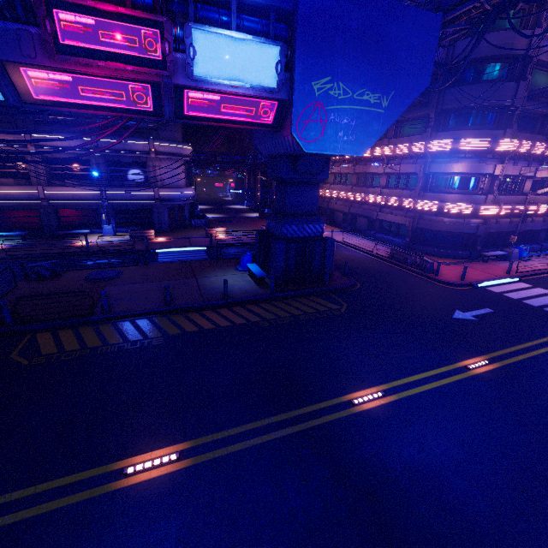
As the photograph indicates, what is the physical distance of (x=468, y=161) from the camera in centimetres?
2152

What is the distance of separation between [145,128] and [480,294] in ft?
103

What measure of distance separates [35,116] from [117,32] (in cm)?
1940

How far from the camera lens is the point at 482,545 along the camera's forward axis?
17.1ft

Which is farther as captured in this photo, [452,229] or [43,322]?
[452,229]

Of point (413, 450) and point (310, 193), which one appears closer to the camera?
point (413, 450)

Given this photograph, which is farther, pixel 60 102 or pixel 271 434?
pixel 60 102

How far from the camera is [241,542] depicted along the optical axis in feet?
16.9

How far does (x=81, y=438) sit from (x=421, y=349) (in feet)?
38.7

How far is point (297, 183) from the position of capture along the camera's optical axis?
16.1m

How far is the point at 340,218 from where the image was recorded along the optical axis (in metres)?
36.9

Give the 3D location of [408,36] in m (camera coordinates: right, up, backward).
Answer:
(6.07, 10.70, -12.34)

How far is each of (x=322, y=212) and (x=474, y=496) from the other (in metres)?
37.7

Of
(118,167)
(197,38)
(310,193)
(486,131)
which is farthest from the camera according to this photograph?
(118,167)

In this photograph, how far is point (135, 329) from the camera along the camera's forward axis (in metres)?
12.0

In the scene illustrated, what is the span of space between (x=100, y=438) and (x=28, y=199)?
28.1 meters

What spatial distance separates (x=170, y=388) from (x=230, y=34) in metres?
12.3

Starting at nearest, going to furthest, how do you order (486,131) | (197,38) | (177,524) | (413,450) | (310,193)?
(177,524), (413,450), (197,38), (310,193), (486,131)

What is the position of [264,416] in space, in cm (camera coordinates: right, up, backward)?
(-28, -408, -785)

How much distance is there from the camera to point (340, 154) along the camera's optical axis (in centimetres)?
1301

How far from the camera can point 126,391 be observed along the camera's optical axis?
337 inches

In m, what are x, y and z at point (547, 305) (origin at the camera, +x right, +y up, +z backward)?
(15.77, -1.80, -15.80)

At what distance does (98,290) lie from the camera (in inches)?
597
